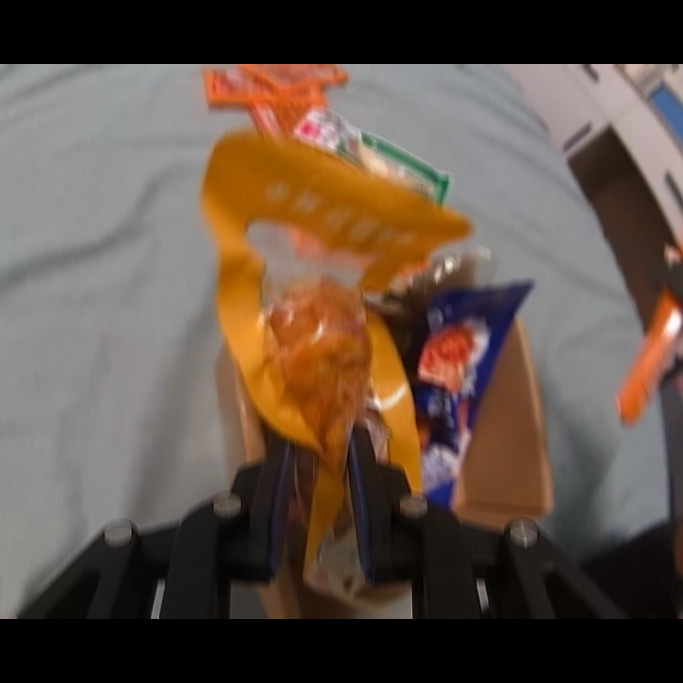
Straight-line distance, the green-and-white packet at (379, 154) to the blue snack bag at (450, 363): 8.6 inches.
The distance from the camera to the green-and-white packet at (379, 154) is 11.6 inches.
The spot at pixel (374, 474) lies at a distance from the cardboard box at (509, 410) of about 5.3 inches.
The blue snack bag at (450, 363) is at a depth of 6.7 inches.
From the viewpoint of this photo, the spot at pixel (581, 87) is 31.7 inches away.
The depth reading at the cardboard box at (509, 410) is 7.3 inches.
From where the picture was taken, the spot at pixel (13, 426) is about 5.5 inches away.
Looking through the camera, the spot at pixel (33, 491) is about 5.3 inches away.
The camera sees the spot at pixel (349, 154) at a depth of 10.8 inches.
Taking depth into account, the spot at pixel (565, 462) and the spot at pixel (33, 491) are 17.3 inches apart.
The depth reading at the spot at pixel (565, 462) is 12.1 inches.
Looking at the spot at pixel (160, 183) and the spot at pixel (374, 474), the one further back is the spot at pixel (160, 183).
